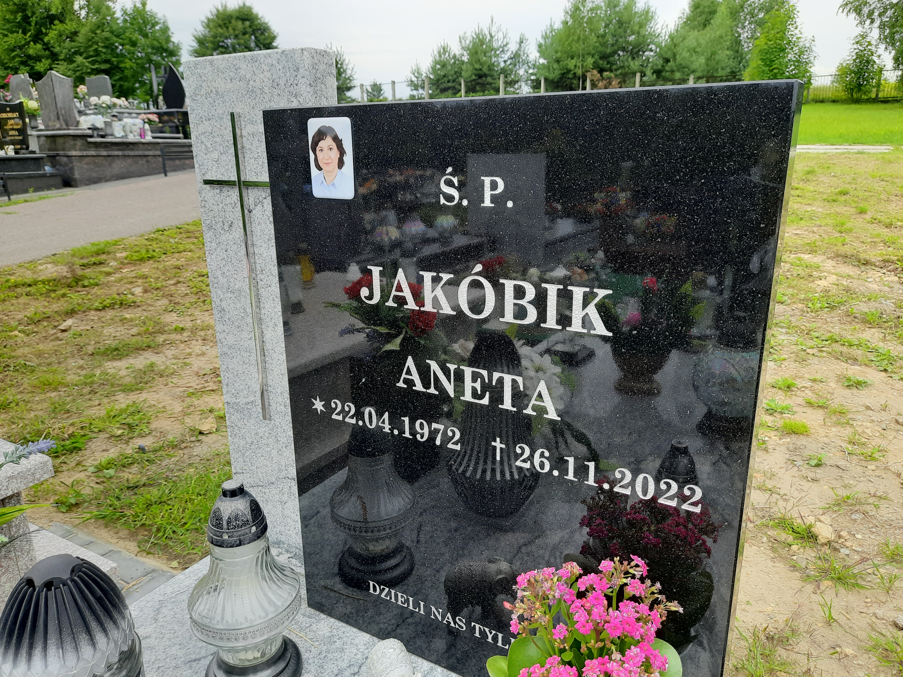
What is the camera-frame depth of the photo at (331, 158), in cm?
86.8
